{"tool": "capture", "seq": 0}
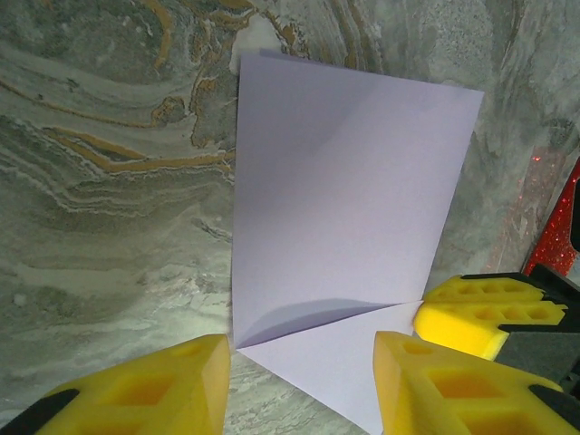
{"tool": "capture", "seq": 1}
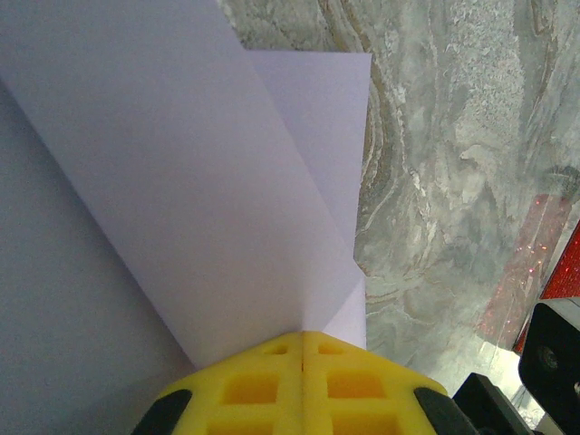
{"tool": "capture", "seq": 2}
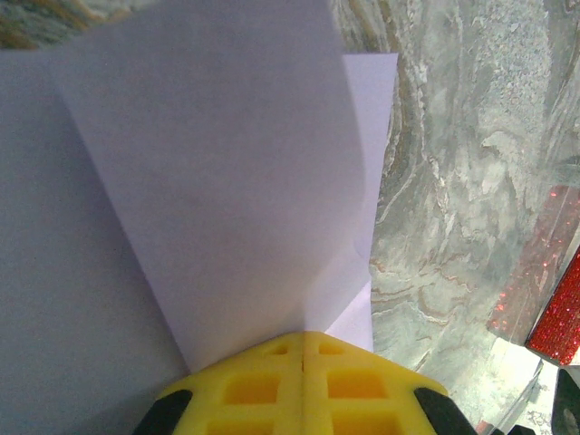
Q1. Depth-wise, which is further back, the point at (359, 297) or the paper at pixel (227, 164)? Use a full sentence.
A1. Comparing how far the point at (359, 297) and the paper at pixel (227, 164) are from the camera, the farther is the point at (359, 297).

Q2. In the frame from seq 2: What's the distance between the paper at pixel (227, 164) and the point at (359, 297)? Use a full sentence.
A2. Taking depth into account, the paper at pixel (227, 164) and the point at (359, 297) are 63 mm apart.

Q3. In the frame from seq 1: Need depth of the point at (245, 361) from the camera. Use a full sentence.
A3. The camera sees the point at (245, 361) at a depth of 74 mm.

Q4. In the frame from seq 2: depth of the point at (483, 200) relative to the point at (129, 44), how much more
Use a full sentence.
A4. Measured from the camera, the point at (483, 200) sits behind the point at (129, 44) by 108 mm.

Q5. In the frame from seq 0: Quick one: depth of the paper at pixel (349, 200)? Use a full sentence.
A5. The paper at pixel (349, 200) appears at a camera distance of 154 mm.

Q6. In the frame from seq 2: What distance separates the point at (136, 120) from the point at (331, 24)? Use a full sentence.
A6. The straight-line distance between the point at (136, 120) and the point at (331, 24) is 42 mm.

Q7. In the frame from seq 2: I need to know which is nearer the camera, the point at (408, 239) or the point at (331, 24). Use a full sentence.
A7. Out of the point at (408, 239) and the point at (331, 24), closest to the camera is the point at (331, 24).

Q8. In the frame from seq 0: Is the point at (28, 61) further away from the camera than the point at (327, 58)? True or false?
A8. False.

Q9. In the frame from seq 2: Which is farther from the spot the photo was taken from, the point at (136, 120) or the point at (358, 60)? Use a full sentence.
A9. Depth comparison of the point at (136, 120) and the point at (358, 60): the farther is the point at (358, 60).

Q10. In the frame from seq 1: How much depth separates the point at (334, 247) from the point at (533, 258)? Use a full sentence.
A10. Along the optical axis, the point at (533, 258) lies beyond the point at (334, 247) by 221 mm.

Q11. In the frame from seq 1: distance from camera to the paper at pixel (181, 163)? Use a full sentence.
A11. The camera sees the paper at pixel (181, 163) at a depth of 60 mm.

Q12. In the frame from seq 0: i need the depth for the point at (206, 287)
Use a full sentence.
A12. Judging by eye, the point at (206, 287) is 116 mm from the camera.

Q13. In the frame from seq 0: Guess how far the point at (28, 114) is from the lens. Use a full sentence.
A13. Measured from the camera, the point at (28, 114) is 73 mm away.

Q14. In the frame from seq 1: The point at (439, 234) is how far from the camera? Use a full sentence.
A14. From the lens, the point at (439, 234) is about 154 mm away.

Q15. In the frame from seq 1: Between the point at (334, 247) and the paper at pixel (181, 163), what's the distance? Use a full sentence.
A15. Measured point to point, the point at (334, 247) and the paper at pixel (181, 163) are 47 mm apart.

